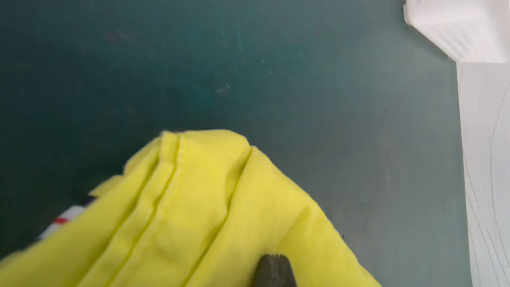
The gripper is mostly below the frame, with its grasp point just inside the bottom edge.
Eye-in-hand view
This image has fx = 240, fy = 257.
Sideways, where's the striped waistband at 68,217 compared to the fingertips?
1: right 61 mm
2: left 61 mm
2
alignment move for the long pants at 175,243?
1: left 33 mm, then up 23 mm
2: right 33 mm, then up 23 mm
3: left 33 mm, then down 23 mm
4: right 33 mm, then down 23 mm
1
Looking through the gripper camera, what's the vertical distance between the gripper's aim line and the striped waistband at 68,217?
1: up 36 mm
2: down 36 mm
1
I'd like the distance from the camera to the long pants at 175,243.
1: 53 mm
2: 36 mm
3: 25 mm
4: 78 mm
4
